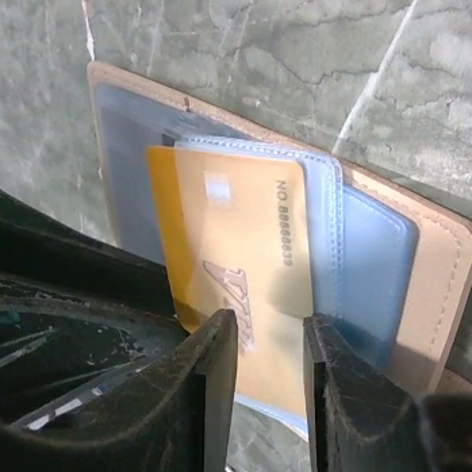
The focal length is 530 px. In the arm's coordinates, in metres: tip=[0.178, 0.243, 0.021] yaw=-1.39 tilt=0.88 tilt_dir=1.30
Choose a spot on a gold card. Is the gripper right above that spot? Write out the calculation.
Gold card: pixel (231, 211)
Going straight down, the gripper lands at: (290, 310)
Offset right in the picture ≈ -0.022 m
Offset up in the picture ≈ 0.024 m
Picture right, in the arm's axes = (cos(yaw), sin(yaw)) = (cos(-1.39), sin(-1.39)) = (0.180, -0.984)
Picture up, in the arm's axes = (-sin(yaw), cos(yaw)) = (0.984, 0.180)
Move = offset right × picture right + offset up × picture up = -0.022 × (0.180, -0.984) + 0.024 × (0.984, 0.180) = (0.020, 0.026) m
Target = tip + move = (0.178, 0.243) + (0.020, 0.026) = (0.198, 0.269) m
Distance to move = √(0.020² + 0.026²) = 0.033 m
Lined up (within 0.02 m)? 0.033 ≥ 0.02, so no
